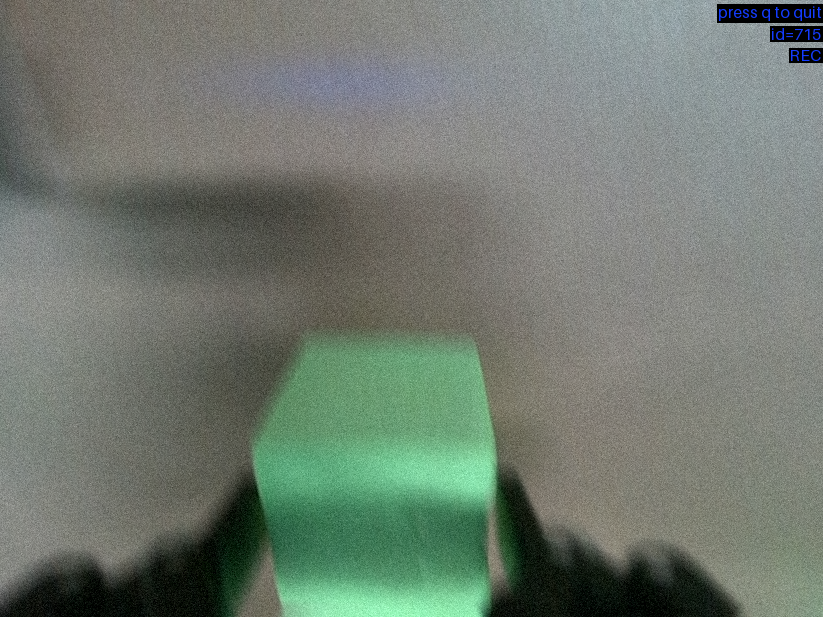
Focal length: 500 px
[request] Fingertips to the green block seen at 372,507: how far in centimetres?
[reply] It measures 4.0cm.
